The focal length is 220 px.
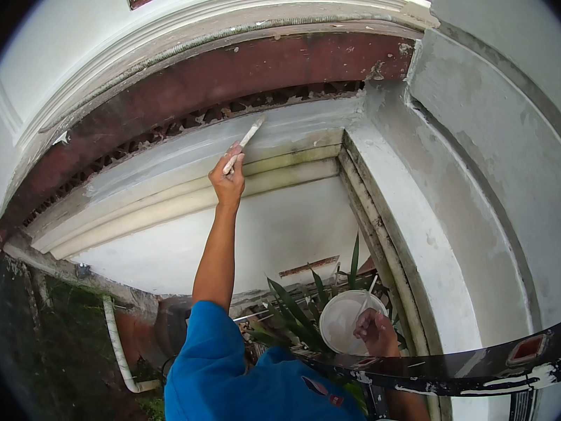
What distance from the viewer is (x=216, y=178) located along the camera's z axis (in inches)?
16.48

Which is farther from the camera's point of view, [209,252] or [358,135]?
[358,135]

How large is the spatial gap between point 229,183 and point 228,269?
17.5 centimetres

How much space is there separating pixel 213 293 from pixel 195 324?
9.2cm

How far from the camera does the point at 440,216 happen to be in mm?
379

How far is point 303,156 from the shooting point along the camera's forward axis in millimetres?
653

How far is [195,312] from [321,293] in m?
0.714

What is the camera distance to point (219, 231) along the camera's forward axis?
432 millimetres

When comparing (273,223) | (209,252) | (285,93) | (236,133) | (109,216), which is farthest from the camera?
(273,223)

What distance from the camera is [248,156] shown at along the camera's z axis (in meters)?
0.602

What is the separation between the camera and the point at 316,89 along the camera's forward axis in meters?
0.514

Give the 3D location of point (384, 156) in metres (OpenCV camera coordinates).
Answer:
(0.269, -0.144, 0.500)

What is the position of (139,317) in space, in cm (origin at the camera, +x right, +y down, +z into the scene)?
(-128.0, 93.4, 143.9)

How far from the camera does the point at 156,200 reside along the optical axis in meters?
0.671

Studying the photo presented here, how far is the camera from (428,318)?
0.328 meters

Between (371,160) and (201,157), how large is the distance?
464 millimetres

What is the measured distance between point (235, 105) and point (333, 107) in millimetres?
282

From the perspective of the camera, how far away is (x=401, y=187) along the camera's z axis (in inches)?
17.66

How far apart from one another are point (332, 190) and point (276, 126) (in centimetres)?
45.5

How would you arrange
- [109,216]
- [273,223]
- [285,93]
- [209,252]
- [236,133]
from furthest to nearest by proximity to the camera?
[273,223]
[109,216]
[236,133]
[285,93]
[209,252]

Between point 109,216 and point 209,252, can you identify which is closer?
point 209,252

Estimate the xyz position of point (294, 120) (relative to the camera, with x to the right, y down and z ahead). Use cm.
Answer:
(3.8, -25.8, 57.6)
